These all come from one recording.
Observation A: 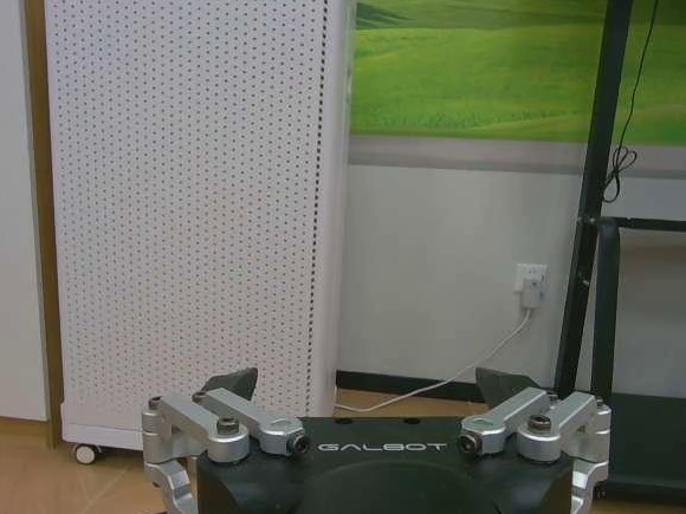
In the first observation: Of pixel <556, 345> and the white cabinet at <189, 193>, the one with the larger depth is pixel <556, 345>.
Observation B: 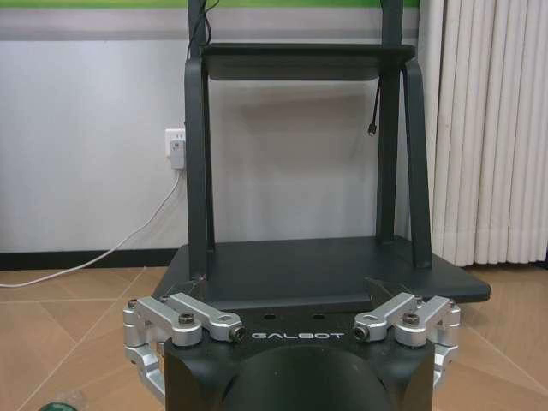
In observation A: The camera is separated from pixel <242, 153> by 0.9 meters.
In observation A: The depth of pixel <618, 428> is 1.1 meters.
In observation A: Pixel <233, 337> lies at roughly 0.9 meters from the camera.
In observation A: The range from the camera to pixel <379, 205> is 1.4 meters.
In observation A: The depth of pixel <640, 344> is 1.3 meters.
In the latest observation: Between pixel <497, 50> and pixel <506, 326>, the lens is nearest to pixel <506, 326>.
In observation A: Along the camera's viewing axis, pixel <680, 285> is 1.3 meters out.
